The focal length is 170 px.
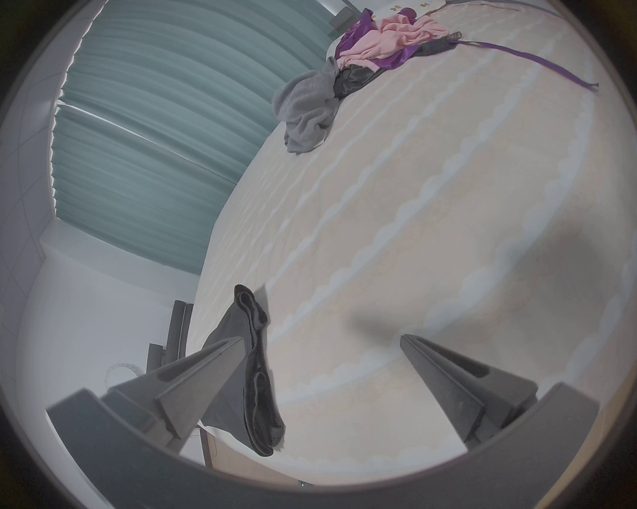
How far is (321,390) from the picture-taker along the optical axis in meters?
0.127

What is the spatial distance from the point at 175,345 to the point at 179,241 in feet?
4.207

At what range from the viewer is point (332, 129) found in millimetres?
285

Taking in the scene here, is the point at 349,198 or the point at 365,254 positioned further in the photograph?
the point at 349,198

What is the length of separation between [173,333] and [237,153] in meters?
2.147

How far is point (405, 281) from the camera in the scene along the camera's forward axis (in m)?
0.113

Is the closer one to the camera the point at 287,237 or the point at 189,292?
the point at 287,237

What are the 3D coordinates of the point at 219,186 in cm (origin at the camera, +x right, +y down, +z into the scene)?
(-97.2, -67.6, 149.4)

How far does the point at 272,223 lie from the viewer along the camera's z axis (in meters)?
0.325

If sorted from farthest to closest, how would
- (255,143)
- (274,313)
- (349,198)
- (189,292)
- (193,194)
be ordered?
1. (189,292)
2. (193,194)
3. (255,143)
4. (274,313)
5. (349,198)

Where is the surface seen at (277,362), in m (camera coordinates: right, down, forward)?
(-0.047, 0.127, 0.180)

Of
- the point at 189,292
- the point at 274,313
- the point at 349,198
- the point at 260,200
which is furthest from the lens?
the point at 189,292

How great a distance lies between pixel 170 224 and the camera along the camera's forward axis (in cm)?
161.9

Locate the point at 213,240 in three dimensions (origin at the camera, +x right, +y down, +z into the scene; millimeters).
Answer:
(-674, -94, 1008)

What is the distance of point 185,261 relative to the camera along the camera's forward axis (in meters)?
2.079

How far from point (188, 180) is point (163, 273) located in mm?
1433

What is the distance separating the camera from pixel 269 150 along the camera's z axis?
0.707 m

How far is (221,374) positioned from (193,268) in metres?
2.800

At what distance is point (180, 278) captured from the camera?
6.700ft

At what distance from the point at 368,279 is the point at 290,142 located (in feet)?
1.191

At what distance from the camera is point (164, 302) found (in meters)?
1.776

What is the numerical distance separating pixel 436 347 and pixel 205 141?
1800mm

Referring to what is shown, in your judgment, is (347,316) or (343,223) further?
(343,223)
